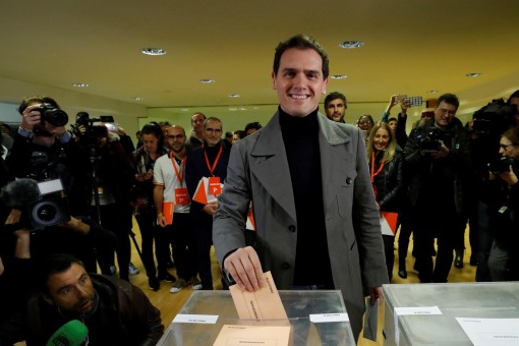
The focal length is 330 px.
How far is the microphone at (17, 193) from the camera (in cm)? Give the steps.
Edges: (0, 194), (40, 194)
Real size parallel to the image plane ~ 19.4 cm
Size in pixels = 40 - 0 = 40 px
Distance from the camera = focal length * real size / size in pixels = 330 * 19.4 / 40 = 160.0 cm
